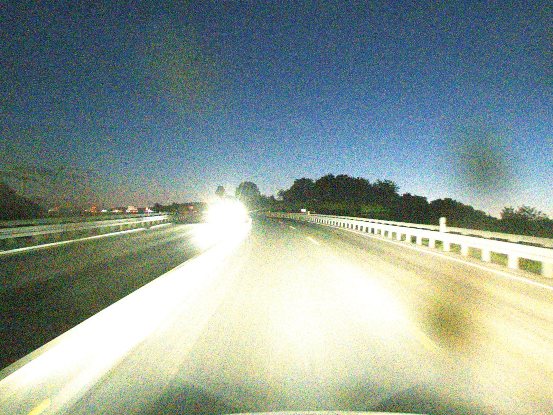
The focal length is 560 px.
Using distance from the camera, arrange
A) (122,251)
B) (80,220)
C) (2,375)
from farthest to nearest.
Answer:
(80,220)
(122,251)
(2,375)

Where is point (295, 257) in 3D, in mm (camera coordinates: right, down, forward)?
(585, 1460, 17148)

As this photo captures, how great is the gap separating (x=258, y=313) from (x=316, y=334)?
1500 mm

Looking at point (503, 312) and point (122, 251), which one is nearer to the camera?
point (503, 312)

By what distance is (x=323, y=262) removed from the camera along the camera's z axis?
15.6m

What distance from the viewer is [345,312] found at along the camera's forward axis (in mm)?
8185

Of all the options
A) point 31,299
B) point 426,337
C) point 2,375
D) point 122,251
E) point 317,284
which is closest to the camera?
point 2,375

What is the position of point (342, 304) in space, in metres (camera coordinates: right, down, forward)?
(1.06, 1.49, 8.91)

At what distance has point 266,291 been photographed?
1013cm

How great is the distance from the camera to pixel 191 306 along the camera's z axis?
334 inches

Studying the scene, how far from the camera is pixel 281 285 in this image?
10945 mm

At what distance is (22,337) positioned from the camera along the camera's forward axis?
6.61m

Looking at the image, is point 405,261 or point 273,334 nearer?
point 273,334

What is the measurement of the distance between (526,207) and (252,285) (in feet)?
238

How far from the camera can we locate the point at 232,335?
661cm

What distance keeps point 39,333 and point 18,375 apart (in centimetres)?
352

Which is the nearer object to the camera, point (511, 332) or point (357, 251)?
point (511, 332)

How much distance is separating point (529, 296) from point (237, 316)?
5.39 metres

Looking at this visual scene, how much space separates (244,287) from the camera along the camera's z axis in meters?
10.6

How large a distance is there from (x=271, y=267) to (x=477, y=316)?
6884 mm

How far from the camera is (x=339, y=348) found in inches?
244

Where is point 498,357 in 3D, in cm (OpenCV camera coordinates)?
(231, 149, 571)

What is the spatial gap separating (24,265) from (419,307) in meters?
10.1
